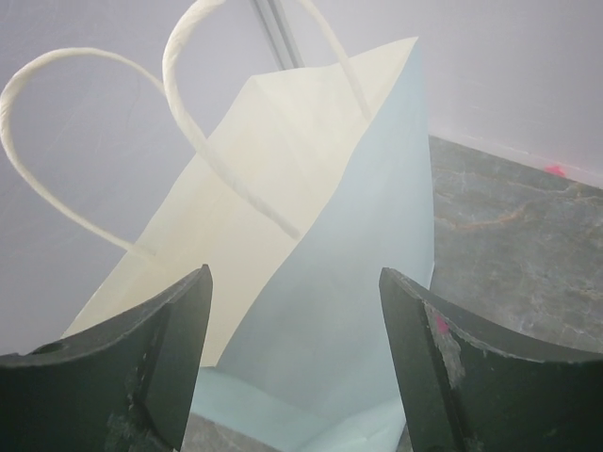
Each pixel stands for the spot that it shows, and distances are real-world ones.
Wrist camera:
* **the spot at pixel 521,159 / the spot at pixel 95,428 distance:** 0.508 m
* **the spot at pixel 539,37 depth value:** 0.337 m
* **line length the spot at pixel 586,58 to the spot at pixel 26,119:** 0.557 m
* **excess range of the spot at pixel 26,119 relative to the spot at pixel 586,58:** 0.069 m
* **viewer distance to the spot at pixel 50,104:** 0.405 m
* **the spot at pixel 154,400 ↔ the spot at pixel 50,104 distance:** 0.434 m
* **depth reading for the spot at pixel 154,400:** 0.091 m
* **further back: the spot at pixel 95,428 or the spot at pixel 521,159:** The spot at pixel 521,159
